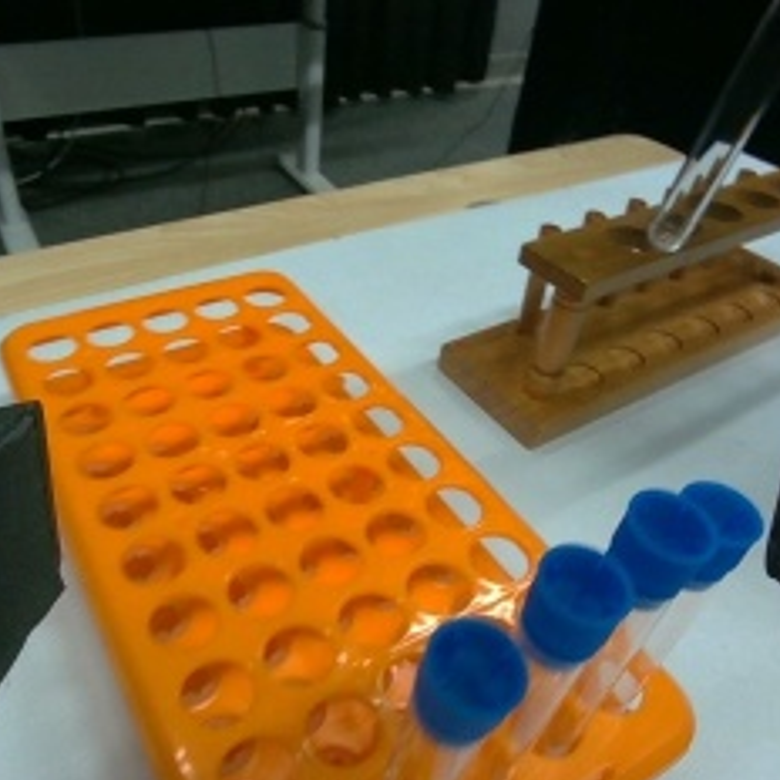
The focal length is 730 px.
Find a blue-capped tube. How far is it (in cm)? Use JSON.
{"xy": [469, 687], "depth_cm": 10.9}
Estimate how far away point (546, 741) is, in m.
0.175
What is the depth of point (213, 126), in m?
2.245
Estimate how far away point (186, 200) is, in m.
1.871
